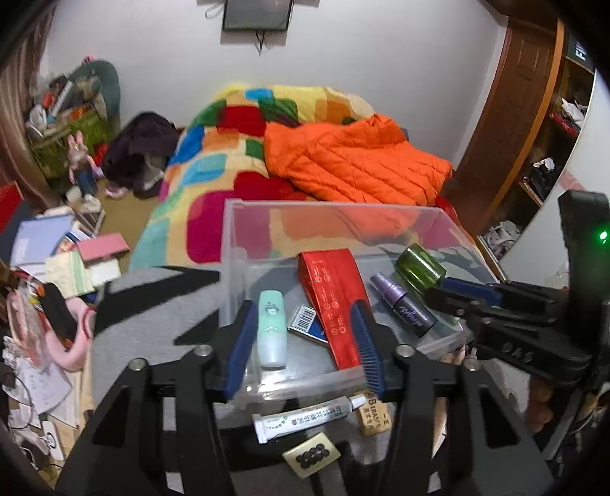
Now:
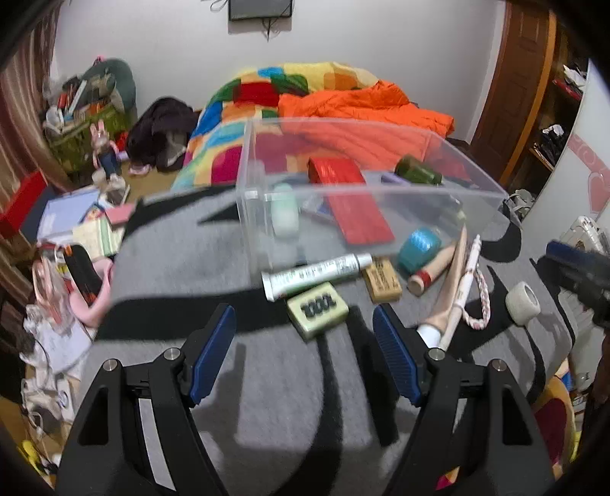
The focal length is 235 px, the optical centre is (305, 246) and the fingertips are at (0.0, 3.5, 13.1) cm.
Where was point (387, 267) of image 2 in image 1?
[380, 403]
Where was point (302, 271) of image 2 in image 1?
[295, 418]
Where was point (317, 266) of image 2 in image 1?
[309, 413]
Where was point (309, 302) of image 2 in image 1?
[304, 453]
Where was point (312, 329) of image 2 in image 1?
[307, 476]
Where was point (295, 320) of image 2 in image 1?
[291, 468]
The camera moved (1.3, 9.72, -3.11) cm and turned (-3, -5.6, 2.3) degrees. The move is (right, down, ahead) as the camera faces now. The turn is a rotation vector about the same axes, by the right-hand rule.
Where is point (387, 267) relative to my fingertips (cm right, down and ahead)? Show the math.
In image 1: (380, 403)
Lens distortion: too large to triangulate
Depth ≈ 18.1 cm
Right of the camera ≈ 6.7 cm
Down from the camera ≈ 1.7 cm
From the fingertips = (right, down, depth) − fingertips = (6.7, 1.7, 18.1) − (0.0, 3.5, 13.1) = (6.7, -1.8, 5.0) cm
Would closing now pinch that exact spot? no
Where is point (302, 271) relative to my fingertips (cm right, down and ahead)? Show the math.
In image 1: (295, 418)
Lens distortion: too large to triangulate
Depth ≈ 17.3 cm
Right of the camera = (x − centre x) × depth / focal length = (302 − 305) × 17.3 / 235 = -0.2 cm
Down from the camera = (y − centre y) × depth / focal length = (271 − 246) × 17.3 / 235 = 1.8 cm
From the fingertips = (right, down, depth) − fingertips = (-0.2, 1.8, 17.3) − (0.0, 3.5, 13.1) = (-0.2, -1.7, 4.2) cm
Would closing now pinch that exact spot? no
